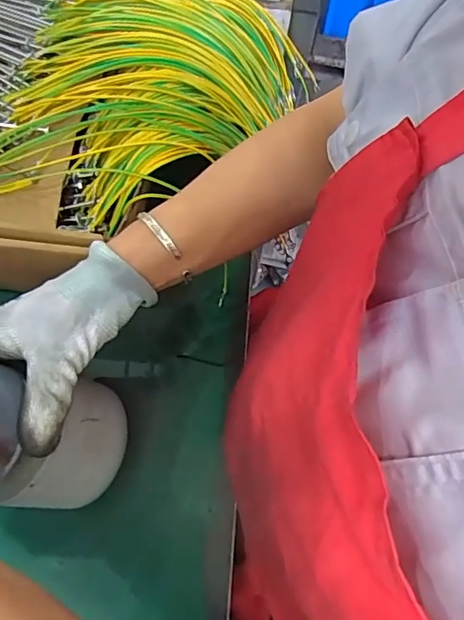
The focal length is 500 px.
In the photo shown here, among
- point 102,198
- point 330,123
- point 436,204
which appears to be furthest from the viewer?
point 102,198

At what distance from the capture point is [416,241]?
0.685 feet

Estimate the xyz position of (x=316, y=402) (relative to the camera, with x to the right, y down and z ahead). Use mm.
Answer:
(36, 38, 215)

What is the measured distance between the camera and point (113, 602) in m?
0.352

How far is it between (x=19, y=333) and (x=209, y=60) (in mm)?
325

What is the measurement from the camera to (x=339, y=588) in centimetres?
18.5

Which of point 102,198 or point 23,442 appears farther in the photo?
point 102,198

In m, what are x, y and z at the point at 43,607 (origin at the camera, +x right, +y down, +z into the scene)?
(-0.078, 0.121, 0.217)

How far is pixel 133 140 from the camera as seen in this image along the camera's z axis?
1.353 ft

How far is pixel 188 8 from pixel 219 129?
13.6cm

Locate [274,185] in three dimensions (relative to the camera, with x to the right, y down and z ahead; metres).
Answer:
(0.031, -0.090, 0.349)

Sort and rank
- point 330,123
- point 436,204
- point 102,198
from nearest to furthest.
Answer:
point 436,204, point 330,123, point 102,198

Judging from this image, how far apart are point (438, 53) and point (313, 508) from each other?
0.657 feet

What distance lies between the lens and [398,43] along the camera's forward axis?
0.277m

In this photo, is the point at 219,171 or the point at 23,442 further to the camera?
the point at 219,171

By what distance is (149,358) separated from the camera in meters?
0.430

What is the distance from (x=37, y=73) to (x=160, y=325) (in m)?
0.281

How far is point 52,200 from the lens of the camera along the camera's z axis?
0.422 meters

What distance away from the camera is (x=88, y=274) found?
0.318 m

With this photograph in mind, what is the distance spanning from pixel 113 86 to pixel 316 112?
20.0 centimetres

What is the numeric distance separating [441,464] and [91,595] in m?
0.284

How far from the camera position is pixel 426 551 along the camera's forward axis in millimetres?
168

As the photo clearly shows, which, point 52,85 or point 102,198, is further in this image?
point 52,85
